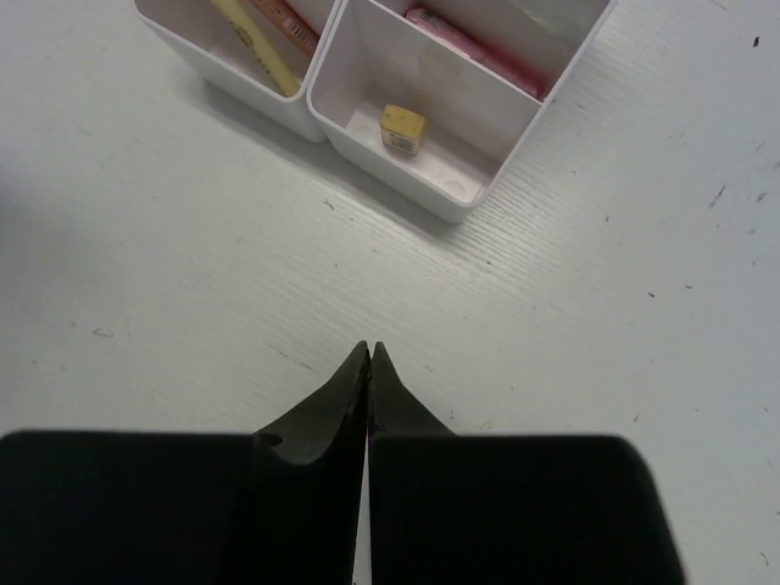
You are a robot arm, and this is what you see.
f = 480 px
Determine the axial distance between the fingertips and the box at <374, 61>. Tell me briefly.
Still 164 millimetres.
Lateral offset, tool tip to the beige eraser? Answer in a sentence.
It comes to 12 millimetres right.
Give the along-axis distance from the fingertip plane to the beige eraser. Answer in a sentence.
That'd be 144 millimetres.
